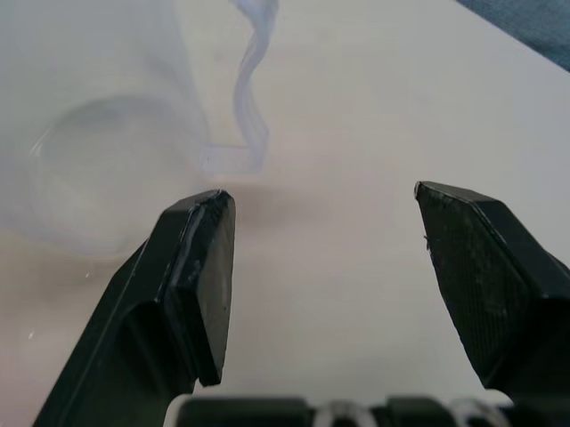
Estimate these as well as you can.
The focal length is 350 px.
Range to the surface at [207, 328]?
6.5 cm
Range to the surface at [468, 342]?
7.3 cm
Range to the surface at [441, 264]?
8.4 cm
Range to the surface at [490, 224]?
6.7 cm
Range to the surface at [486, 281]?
6.6 cm
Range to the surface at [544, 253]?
6.1 cm
